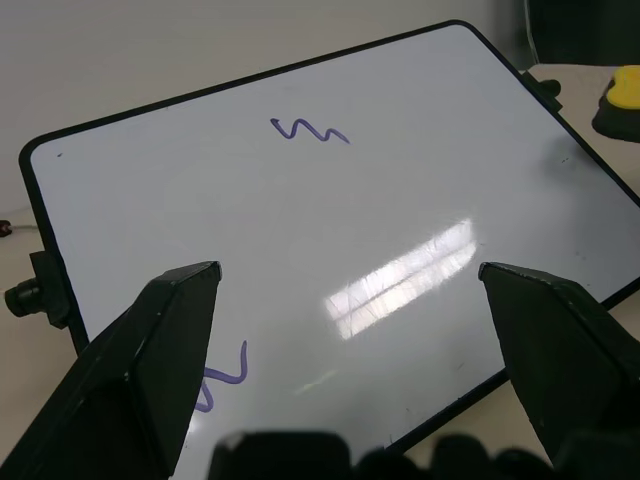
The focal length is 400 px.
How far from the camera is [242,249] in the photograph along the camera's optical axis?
0.623ft

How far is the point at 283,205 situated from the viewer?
0.20 metres

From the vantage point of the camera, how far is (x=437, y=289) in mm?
197

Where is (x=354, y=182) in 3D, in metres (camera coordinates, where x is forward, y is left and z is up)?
(0.217, -0.019, 0.033)

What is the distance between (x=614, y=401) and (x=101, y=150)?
22.4cm

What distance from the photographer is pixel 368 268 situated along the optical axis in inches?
7.73

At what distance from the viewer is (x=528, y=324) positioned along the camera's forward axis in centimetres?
8.2

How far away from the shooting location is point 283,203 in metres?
0.20

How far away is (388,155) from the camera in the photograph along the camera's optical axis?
22.9 centimetres

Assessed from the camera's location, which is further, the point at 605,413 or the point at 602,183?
the point at 602,183

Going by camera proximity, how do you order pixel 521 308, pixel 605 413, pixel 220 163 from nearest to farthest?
pixel 605 413 < pixel 521 308 < pixel 220 163

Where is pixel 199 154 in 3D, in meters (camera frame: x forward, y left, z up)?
(0.209, 0.064, 0.047)

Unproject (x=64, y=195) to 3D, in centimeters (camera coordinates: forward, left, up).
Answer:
(18.9, 12.4, 2.3)

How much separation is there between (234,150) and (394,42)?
0.474ft

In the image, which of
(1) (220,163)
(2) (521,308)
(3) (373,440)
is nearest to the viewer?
(2) (521,308)

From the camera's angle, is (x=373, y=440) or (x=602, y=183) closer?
(x=373, y=440)

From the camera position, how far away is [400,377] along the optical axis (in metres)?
0.18

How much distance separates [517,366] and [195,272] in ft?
0.25

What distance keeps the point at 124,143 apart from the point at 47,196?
4.5 centimetres

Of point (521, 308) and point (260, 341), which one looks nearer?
point (521, 308)

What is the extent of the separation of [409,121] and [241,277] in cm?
14.2

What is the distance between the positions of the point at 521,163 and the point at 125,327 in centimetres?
24.5

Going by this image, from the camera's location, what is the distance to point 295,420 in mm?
163
